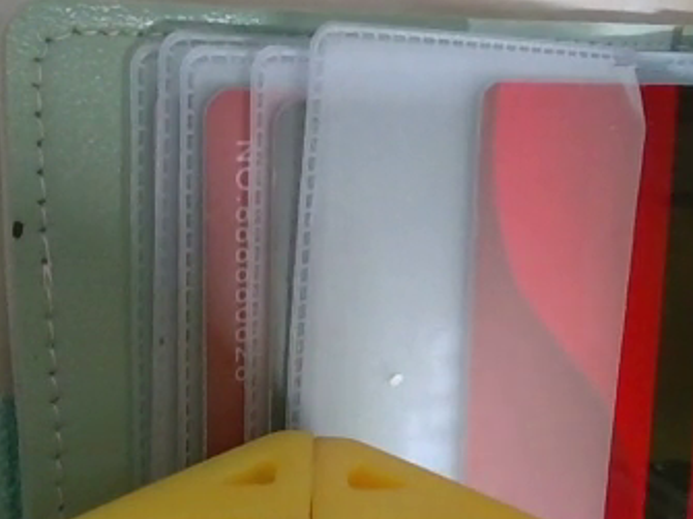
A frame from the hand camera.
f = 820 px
In this image, the card holder at (81, 278) sits on the gripper's left.
Aligning the fingers with the card holder at (81, 278), as seen in the wrist camera, takes a vertical move of 2.6 centimetres up.
